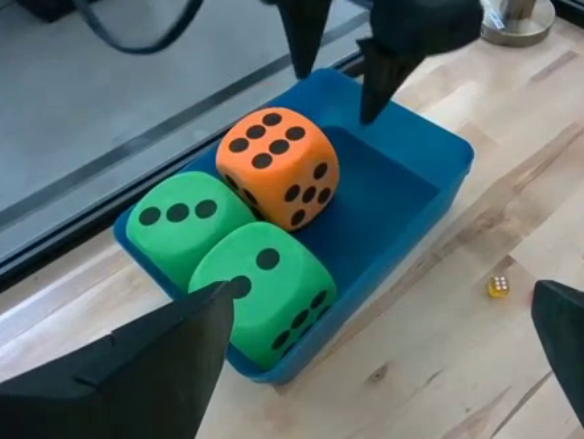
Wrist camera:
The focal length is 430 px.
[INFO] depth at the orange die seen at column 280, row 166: 341 millimetres
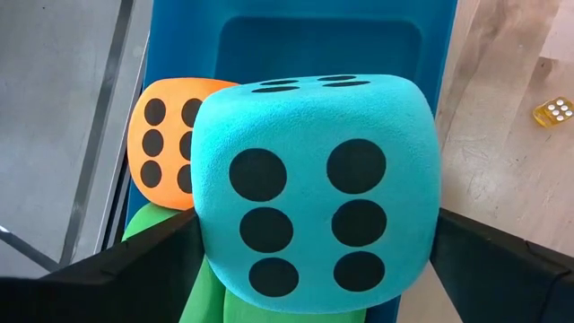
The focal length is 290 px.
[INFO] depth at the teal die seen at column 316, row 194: 87 millimetres
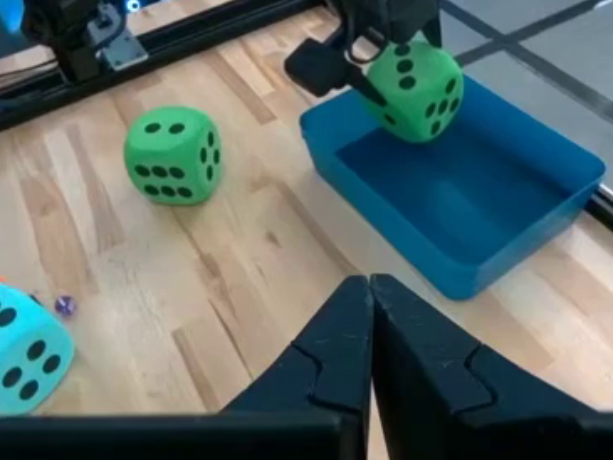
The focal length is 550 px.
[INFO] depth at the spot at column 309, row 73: 474 millimetres
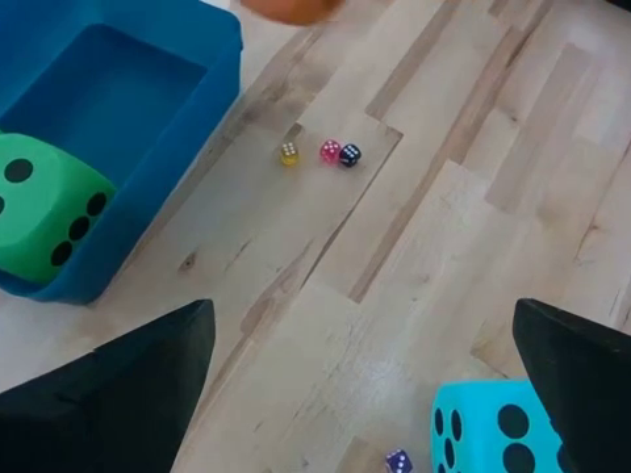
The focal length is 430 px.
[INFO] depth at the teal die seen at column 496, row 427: 221 millimetres
